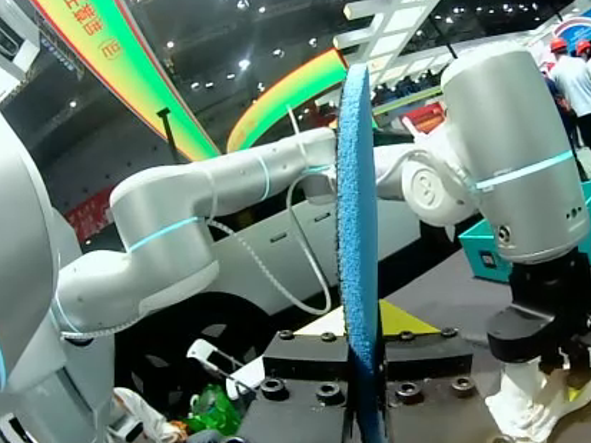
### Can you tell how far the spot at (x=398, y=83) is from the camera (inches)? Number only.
270.2

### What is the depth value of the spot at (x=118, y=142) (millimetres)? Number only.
5744

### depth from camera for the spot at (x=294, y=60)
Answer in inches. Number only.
254.3

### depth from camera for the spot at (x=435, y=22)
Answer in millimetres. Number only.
6036

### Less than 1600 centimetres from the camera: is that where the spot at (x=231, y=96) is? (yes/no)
yes

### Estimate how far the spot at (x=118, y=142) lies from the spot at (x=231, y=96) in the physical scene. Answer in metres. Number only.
2.825

